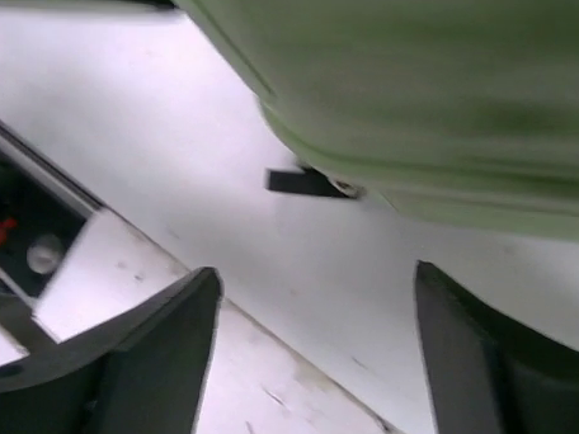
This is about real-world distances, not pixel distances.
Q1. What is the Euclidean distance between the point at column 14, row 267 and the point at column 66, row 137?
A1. roughly 11.0cm

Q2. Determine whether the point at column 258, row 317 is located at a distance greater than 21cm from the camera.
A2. yes

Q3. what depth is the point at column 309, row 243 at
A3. roughly 31.3cm

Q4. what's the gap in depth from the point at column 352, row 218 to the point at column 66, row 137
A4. roughly 12.1cm

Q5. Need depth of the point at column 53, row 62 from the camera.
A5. roughly 45.7cm

